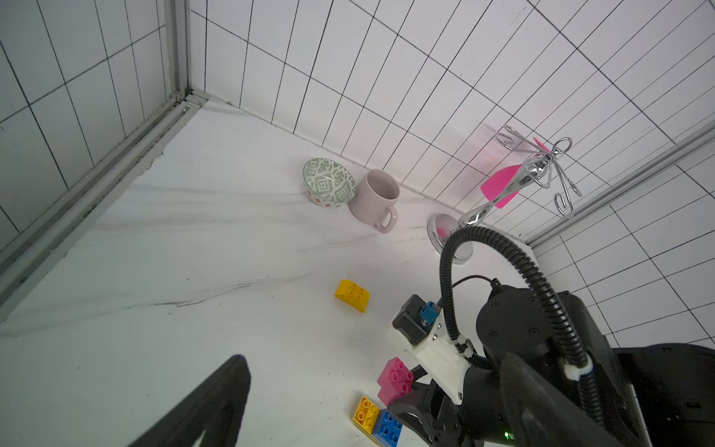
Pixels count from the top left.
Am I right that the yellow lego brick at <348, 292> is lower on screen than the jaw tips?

No.

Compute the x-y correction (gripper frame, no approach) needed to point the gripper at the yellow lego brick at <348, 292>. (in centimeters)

3.8 centimeters left and 21.6 centimeters down.

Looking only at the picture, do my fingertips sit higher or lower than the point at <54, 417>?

Higher.

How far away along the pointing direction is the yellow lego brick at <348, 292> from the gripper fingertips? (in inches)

~11.3 inches.

